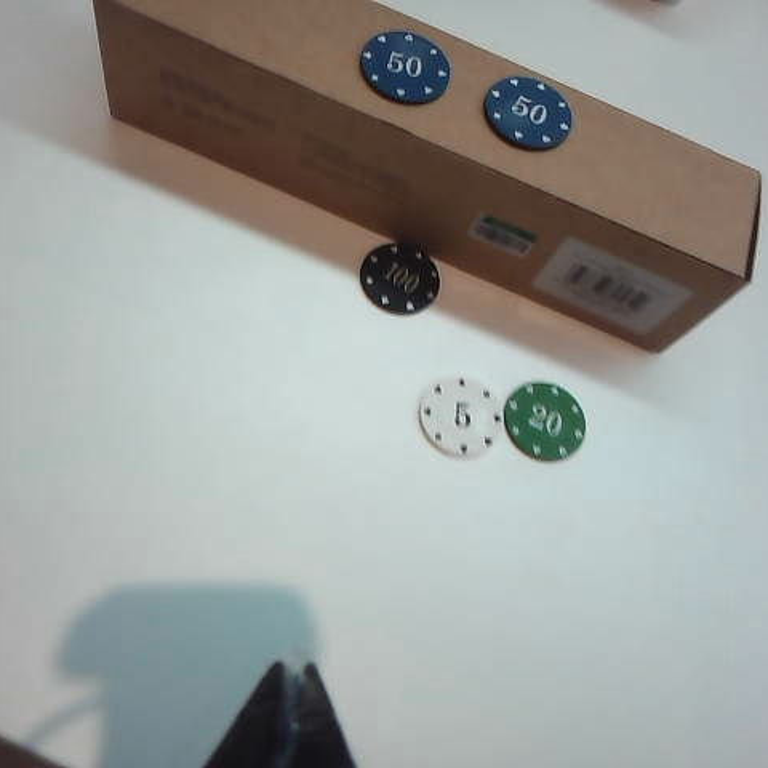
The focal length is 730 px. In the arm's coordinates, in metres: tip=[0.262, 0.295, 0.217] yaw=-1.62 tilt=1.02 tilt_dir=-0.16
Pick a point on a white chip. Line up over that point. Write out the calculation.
White chip: at (460, 416)
Where the gripper would land: (251, 711)
Error right in the image ~ 0.082 m
Error up in the image ~ 0.121 m
Image right, in the arm's axes = (cos(yaw), sin(yaw)) = (cos(-1.62), sin(-1.62)) = (-0.049, -0.999)
Image up, in the arm's axes = (-sin(yaw), cos(yaw)) = (0.999, -0.049)
Move = error right * image right + error up * image up = 0.082 * (-0.049, -0.999) + 0.121 * (0.999, -0.049) = (0.117, -0.088) m
New position = tip + move = (0.262, 0.295) + (0.117, -0.088) = (0.379, 0.207) m
Length of the move = sqrt(0.117**2 + (-0.088)**2) = 0.146 m
Lined up before the move (within 0.02 m)? 0.146 >= 0.02, so no
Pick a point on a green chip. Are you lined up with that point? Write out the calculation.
Green chip: at (544, 420)
Where the gripper would land: (251, 711)
Error right in the image ~ 0.122 m
Error up in the image ~ 0.123 m
Image right, in the arm's axes = (cos(yaw), sin(yaw)) = (cos(-1.62), sin(-1.62)) = (-0.049, -0.999)
Image up, in the arm's axes = (-sin(yaw), cos(yaw)) = (0.999, -0.049)
Move = error right * image right + error up * image up = 0.122 * (-0.049, -0.999) + 0.123 * (0.999, -0.049) = (0.117, -0.128) m
New position = tip + move = (0.262, 0.295) + (0.117, -0.128) = (0.379, 0.167) m
Length of the move = sqrt(0.117**2 + (-0.128)**2) = 0.173 m
Lined up (within 0.02 m)? 0.173 >= 0.02, so no
